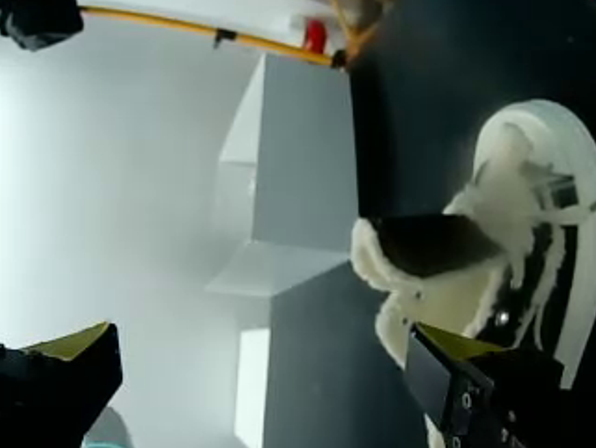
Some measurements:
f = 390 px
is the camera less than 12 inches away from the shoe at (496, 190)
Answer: Yes.
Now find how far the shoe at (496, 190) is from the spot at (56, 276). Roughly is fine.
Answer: Roughly 67 inches.
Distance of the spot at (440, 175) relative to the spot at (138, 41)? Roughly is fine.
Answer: Roughly 79 inches.
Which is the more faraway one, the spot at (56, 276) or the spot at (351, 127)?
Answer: The spot at (56, 276).
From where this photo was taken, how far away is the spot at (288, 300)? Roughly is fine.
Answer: Roughly 28 inches.
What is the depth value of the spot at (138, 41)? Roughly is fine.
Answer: Roughly 72 inches.
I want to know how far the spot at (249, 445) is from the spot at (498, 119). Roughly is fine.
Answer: Roughly 59 inches.
